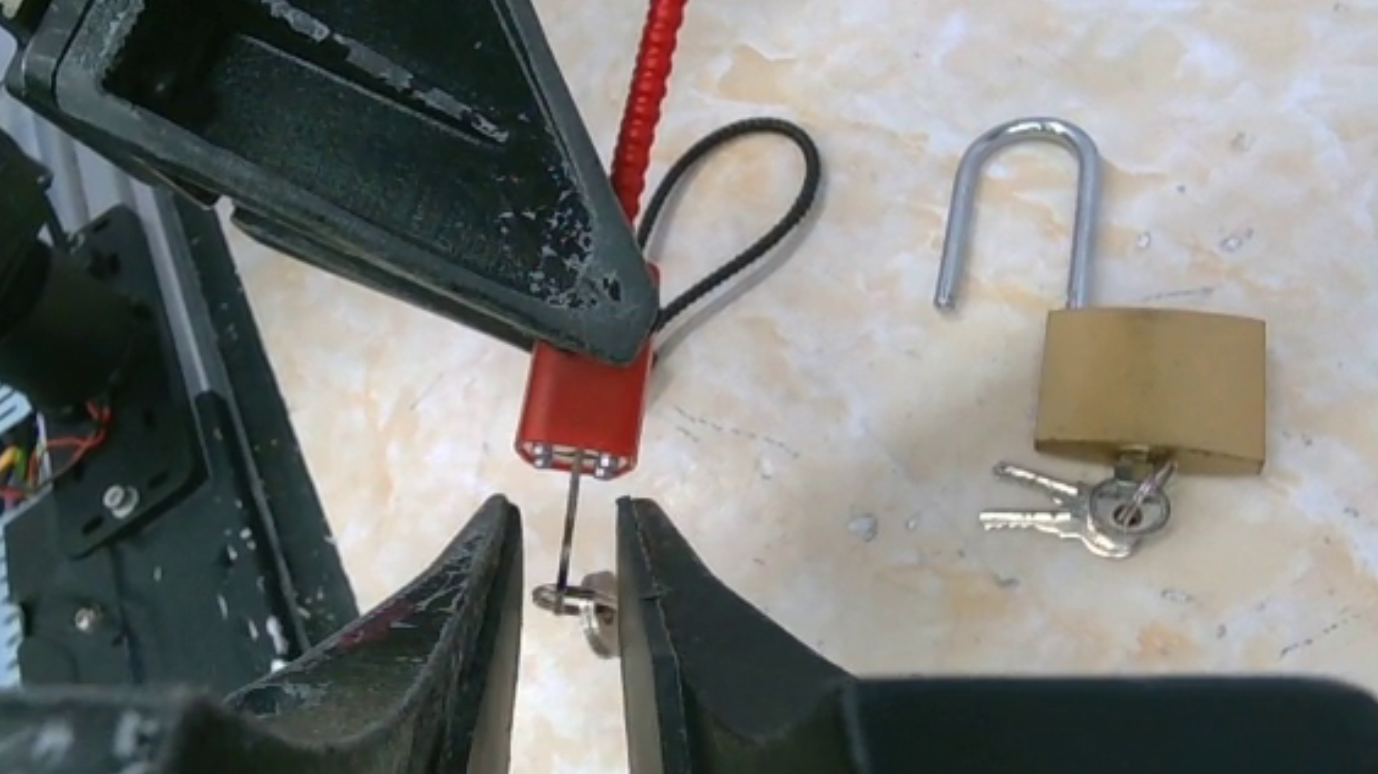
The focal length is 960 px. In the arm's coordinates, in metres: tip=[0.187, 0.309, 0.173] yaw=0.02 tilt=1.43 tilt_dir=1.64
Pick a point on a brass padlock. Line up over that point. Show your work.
Brass padlock: pixel (1144, 387)
Going straight down, the gripper lands at: (772, 728)
Gap right in the image ≈ 0.118 m
Gap up in the image ≈ 0.079 m
Image right, in the arm's axes = (cos(yaw), sin(yaw)) = (cos(0.02), sin(0.02)) = (1.000, 0.020)
Image up, in the arm's axes = (-sin(yaw), cos(yaw)) = (-0.020, 1.000)
Move = gap right × image right + gap up × image up = 0.118 × (1.000, 0.020) + 0.079 × (-0.020, 1.000) = (0.116, 0.081) m
New position = tip + move = (0.187, 0.309) + (0.116, 0.081) = (0.303, 0.390) m
Length of the move = √(0.116² + 0.081²) = 0.141 m
Lined up already (within 0.02 m)? 0.141 ≥ 0.02, so no
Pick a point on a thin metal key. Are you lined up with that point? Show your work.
Thin metal key: pixel (1068, 521)
Going straight down, the gripper lands at: (772, 728)
Gap right in the image ≈ 0.092 m
Gap up in the image ≈ 0.049 m
Image right, in the arm's axes = (cos(yaw), sin(yaw)) = (cos(0.02), sin(0.02)) = (1.000, 0.020)
Image up, in the arm's axes = (-sin(yaw), cos(yaw)) = (-0.020, 1.000)
Move = gap right × image right + gap up × image up = 0.092 × (1.000, 0.020) + 0.049 × (-0.020, 1.000) = (0.091, 0.051) m
New position = tip + move = (0.187, 0.309) + (0.091, 0.051) = (0.278, 0.360) m
Length of the move = √(0.091² + 0.051²) = 0.104 m
Lined up (within 0.02 m)? 0.104 ≥ 0.02, so no
